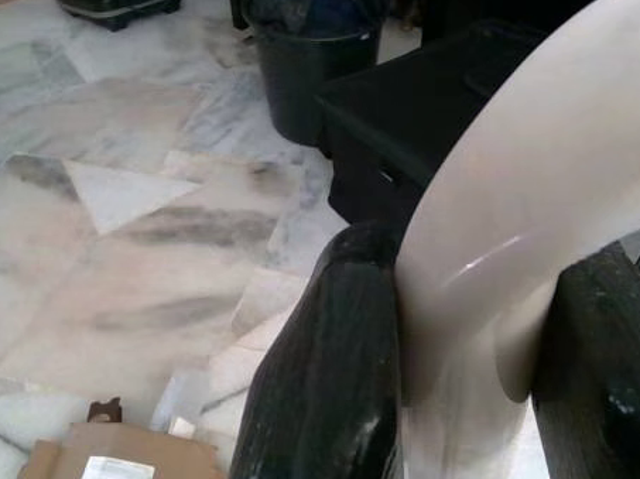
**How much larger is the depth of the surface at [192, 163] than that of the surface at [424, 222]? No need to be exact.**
116 centimeters.

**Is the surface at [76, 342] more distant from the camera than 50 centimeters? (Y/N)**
Y.

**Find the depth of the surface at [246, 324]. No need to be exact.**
95 centimeters.

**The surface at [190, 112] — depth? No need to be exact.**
135 centimeters.

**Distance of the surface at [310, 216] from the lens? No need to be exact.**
111 centimeters.

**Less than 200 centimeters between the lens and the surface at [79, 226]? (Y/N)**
Y.

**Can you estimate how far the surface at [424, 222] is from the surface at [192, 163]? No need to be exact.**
120 centimeters.

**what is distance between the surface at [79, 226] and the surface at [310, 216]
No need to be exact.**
43 centimeters.

